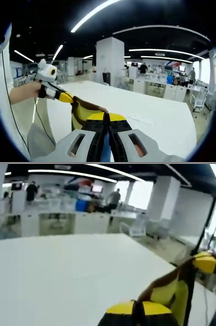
Under 0.8 m from the camera, the white desk at (38, 282)? Return a boolean.
Answer:
true
Next, the distance between the single yellow-and-dark garment at (172, 290) and the surface at (83, 221).
Answer:
2.38 m
From this vantage point, how far off is the single yellow-and-dark garment at (172, 290)?
Answer:
0.15 m
